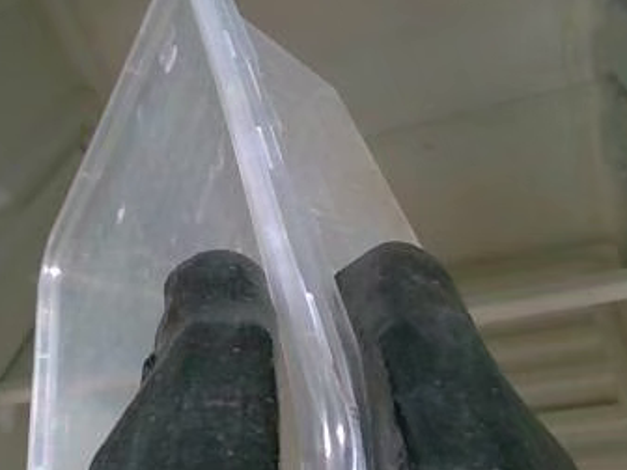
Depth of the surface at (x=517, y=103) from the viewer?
It's about 516mm away.

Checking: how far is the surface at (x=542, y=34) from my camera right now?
It's 493mm away.

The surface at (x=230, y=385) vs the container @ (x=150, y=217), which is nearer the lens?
The surface at (x=230, y=385) is in front.

